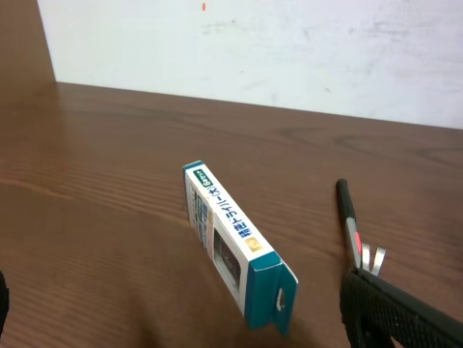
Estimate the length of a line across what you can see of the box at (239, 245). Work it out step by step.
Physical size ≈ 15.7 cm
Edge pixels: (192, 163), (287, 327)
Size in the image = √((287 − 192)² + (327 − 163)²) = 190 px
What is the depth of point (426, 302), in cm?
26.5
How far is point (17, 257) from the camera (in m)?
0.311
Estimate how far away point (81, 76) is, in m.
0.703
